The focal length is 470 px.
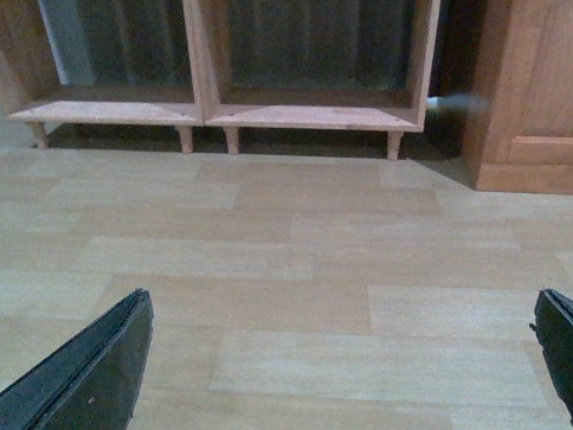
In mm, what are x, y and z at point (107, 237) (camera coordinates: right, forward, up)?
(-383, 1021, -48)

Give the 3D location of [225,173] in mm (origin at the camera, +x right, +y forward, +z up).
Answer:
(-158, 1232, 108)

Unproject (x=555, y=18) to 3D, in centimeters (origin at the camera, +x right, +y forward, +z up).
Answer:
(57.5, 96.7, 42.0)

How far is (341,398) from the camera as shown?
0.698 m

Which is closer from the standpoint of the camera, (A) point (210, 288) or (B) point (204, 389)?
(B) point (204, 389)

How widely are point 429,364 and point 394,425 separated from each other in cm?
12.5

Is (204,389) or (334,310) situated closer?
(204,389)

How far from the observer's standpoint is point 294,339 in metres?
0.792

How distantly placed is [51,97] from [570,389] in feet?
5.539

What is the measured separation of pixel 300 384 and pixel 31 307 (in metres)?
0.504

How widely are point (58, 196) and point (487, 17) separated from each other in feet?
3.657

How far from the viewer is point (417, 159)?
50.80 inches

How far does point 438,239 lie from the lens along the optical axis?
991 mm

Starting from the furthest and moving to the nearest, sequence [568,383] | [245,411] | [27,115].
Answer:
[27,115] > [245,411] > [568,383]

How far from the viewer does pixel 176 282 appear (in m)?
0.907

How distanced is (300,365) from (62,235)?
1.995 feet

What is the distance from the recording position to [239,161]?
1.288 meters

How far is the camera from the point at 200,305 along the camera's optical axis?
858 millimetres

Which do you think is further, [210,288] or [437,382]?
[210,288]

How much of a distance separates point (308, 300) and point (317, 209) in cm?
28.2

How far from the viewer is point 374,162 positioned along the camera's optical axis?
1273 mm

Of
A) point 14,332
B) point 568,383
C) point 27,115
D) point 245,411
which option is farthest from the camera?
point 27,115

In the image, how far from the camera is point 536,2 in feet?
3.120
